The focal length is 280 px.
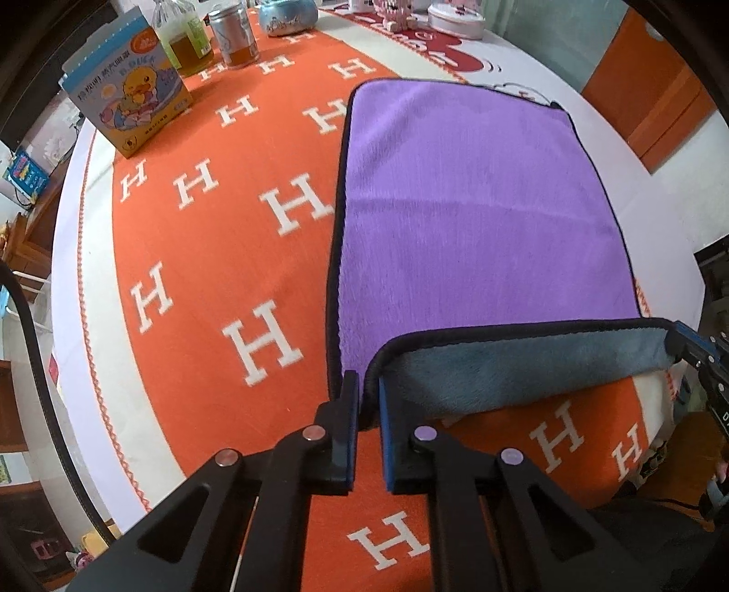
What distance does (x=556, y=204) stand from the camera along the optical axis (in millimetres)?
198

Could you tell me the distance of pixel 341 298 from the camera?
0.183m

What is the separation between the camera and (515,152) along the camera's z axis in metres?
0.210

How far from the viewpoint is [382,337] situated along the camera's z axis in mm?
177

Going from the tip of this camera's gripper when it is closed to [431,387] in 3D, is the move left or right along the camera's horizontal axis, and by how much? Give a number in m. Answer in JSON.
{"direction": "right", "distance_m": 0.035}

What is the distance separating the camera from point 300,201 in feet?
0.673

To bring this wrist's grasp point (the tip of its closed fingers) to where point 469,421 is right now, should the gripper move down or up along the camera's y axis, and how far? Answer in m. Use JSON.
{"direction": "down", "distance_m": 0.041}

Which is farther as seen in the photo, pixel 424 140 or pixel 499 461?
pixel 424 140

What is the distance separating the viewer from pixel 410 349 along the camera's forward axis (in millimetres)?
129

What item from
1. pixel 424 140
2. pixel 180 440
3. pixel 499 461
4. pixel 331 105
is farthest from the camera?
pixel 331 105

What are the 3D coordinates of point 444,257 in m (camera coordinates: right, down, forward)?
(0.056, -0.036, 0.187)

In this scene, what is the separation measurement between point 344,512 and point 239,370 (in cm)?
12.4

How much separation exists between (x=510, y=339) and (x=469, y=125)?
0.214 metres

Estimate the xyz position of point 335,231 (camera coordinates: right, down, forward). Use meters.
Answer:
(-0.020, -0.056, 0.195)

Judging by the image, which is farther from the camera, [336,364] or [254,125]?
[254,125]

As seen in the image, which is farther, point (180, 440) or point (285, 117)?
point (285, 117)

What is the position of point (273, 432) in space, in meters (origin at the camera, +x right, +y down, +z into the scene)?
(-0.061, 0.083, 0.170)

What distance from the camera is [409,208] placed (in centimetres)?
19.6

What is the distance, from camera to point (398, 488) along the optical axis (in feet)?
0.210

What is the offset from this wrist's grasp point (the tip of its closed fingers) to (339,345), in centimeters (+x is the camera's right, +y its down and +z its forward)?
(-1.5, -1.2, 4.6)

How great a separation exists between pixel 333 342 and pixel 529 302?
14.3 centimetres

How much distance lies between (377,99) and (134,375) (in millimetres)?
345

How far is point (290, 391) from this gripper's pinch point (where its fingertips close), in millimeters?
68

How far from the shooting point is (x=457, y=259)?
0.187 metres

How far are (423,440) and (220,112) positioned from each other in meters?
0.367

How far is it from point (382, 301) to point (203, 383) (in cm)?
14.3

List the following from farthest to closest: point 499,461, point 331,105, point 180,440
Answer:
point 331,105 > point 180,440 > point 499,461
